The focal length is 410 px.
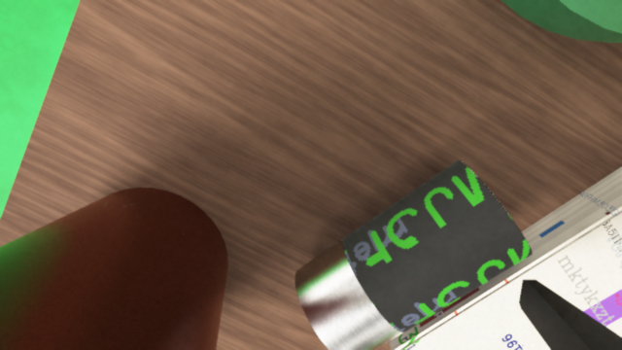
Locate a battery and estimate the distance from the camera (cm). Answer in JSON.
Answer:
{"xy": [409, 262], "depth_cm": 10.8}

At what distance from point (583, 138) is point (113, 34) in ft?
0.49

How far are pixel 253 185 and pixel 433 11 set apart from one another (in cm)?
7.6

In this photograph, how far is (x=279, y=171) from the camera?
0.436 ft

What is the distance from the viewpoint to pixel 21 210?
0.14 meters

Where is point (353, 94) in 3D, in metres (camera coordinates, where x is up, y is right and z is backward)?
(0.025, 0.013, -0.125)

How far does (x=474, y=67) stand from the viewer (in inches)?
4.82

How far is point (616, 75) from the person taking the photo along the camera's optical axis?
123 millimetres

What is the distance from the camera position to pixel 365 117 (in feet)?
0.42

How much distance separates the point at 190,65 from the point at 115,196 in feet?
0.15

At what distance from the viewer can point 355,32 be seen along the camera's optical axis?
0.392 ft

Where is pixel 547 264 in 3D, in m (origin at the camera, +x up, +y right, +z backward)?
(-0.028, 0.072, -0.125)

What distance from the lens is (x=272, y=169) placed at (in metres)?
0.13

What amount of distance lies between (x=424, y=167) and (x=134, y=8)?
0.328 feet

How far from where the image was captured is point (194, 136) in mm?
129
